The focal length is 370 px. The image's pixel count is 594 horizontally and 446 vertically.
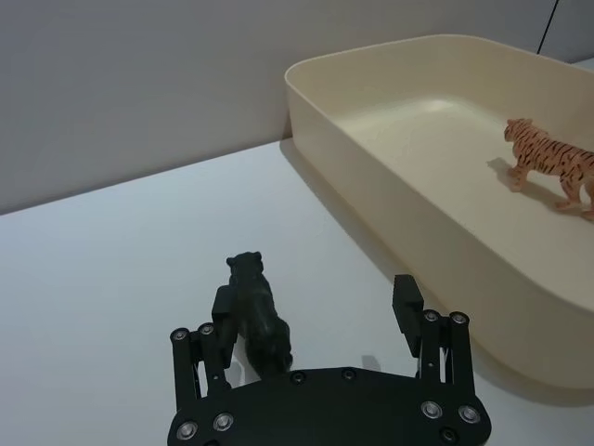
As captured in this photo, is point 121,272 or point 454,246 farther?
point 121,272

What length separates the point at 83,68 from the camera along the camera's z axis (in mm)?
283

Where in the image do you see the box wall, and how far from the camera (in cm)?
(445, 270), 21.1 cm

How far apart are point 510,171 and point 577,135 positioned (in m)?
0.071

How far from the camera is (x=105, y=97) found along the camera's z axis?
0.302 m

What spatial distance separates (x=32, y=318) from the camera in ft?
0.739

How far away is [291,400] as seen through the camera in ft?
0.364

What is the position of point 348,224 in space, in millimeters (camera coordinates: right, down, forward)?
(40, 6, 295)

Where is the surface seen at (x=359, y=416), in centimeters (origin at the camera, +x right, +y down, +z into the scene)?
(1.8, 5.8, 10.5)

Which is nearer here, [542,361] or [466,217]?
[542,361]

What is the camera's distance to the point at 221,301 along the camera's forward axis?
0.166 m

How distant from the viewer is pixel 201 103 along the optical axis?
34.4 cm

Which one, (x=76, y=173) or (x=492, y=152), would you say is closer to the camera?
(x=76, y=173)

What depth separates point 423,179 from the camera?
33.5 centimetres

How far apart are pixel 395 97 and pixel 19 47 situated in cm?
35.7

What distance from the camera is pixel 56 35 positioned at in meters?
0.264

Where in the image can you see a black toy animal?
[260,315]

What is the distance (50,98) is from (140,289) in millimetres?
172

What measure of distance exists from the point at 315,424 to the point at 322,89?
0.336m
